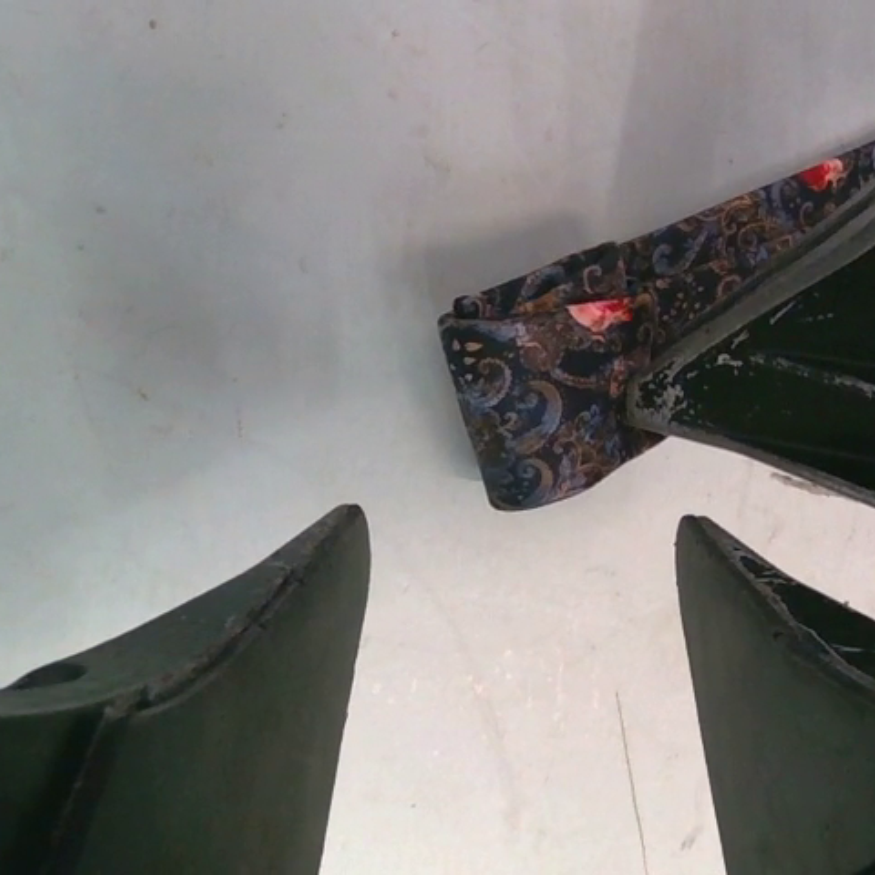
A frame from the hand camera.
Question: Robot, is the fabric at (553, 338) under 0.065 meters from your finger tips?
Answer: Yes

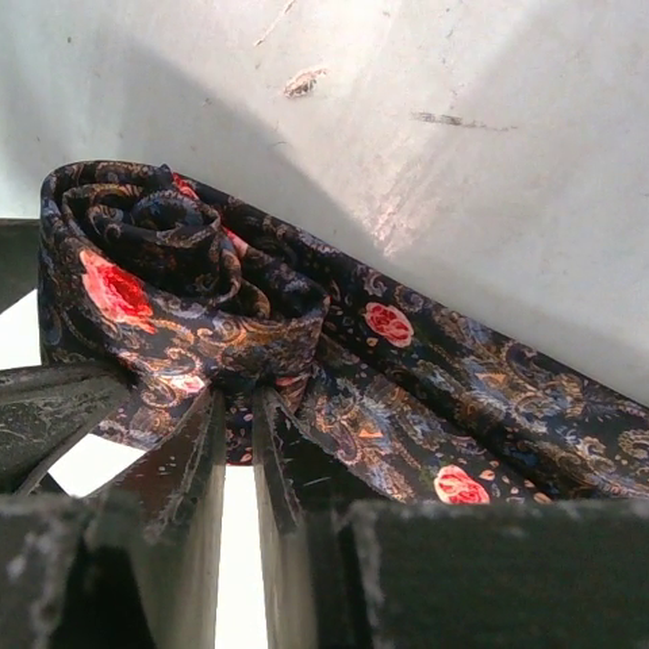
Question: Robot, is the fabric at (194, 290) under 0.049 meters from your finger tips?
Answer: Yes

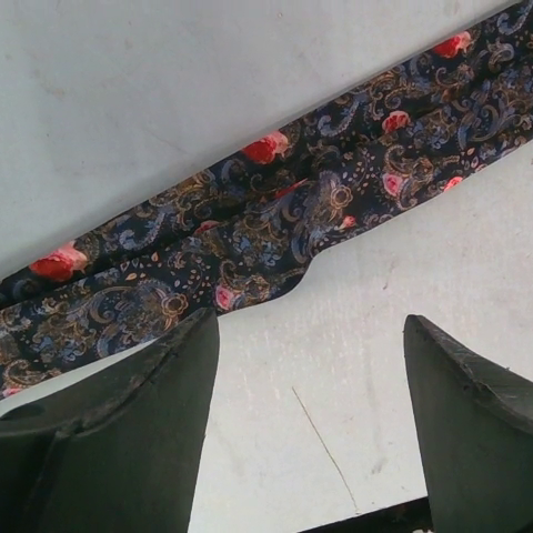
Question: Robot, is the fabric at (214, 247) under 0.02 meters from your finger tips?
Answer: No

